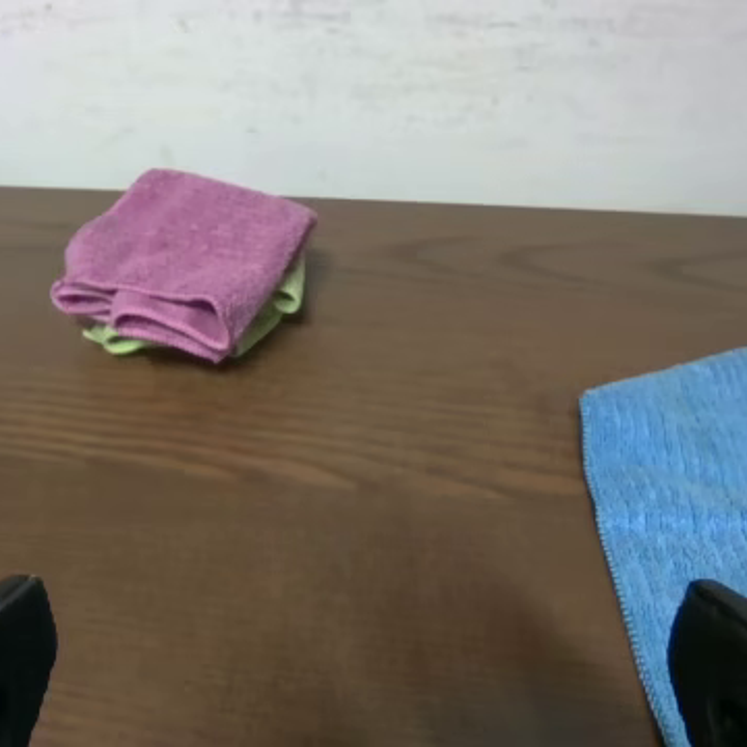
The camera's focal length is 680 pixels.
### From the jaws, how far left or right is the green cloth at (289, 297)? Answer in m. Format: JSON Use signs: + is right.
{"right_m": -0.042}

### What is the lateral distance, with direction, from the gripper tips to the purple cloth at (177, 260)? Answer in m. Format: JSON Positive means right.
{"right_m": -0.106}

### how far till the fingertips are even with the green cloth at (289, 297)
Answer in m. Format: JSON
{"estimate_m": 0.327}

